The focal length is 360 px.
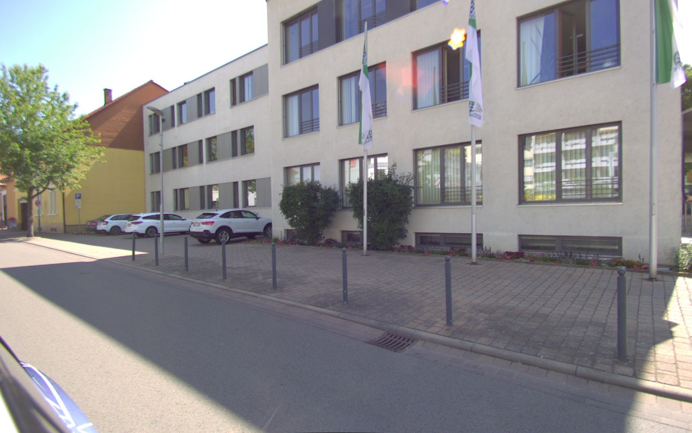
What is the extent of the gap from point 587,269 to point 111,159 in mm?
34047

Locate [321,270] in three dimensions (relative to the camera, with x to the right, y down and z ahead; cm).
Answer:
(-48, 134, 897)

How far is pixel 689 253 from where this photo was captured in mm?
7371

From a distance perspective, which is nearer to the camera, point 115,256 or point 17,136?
point 115,256

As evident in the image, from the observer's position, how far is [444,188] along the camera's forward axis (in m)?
11.8

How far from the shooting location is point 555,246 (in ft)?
34.2

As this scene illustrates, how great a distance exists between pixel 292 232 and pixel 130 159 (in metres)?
22.5

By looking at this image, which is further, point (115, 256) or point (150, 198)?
point (150, 198)

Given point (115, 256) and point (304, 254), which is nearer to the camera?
point (304, 254)

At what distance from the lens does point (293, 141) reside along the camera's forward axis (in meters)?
16.1

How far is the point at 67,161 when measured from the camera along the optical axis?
23.2 m

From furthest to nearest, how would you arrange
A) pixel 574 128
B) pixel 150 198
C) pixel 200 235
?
1. pixel 150 198
2. pixel 200 235
3. pixel 574 128

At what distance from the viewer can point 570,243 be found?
33.3 ft

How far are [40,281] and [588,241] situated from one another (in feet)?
44.9

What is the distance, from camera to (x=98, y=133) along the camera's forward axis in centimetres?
2978

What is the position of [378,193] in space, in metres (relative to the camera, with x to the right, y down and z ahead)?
(1.17, -0.66, 11.09)

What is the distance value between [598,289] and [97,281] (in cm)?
1040

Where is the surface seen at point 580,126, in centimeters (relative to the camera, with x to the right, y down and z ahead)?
(625, -226, 938)

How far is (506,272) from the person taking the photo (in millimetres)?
7804

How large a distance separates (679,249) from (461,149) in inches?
234

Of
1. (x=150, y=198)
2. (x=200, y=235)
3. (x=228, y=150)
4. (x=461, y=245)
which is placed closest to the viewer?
(x=461, y=245)

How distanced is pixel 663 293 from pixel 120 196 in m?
35.0

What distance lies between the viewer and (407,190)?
11275 mm
